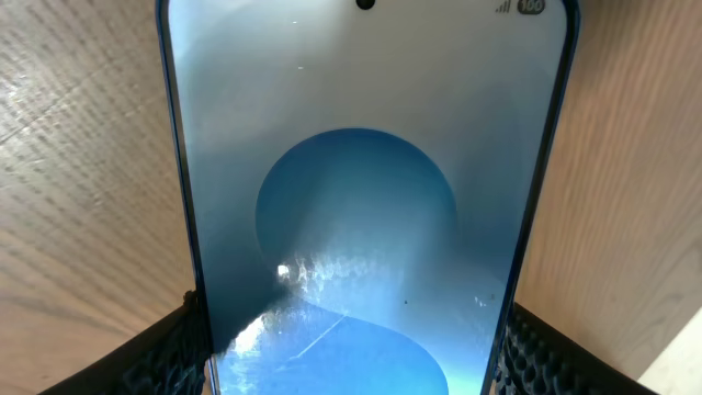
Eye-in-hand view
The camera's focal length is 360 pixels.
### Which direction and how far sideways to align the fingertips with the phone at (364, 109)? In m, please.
Right 0.003 metres.

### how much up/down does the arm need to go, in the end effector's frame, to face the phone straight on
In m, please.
Up 0.057 metres.

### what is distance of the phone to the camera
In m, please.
0.071 metres.

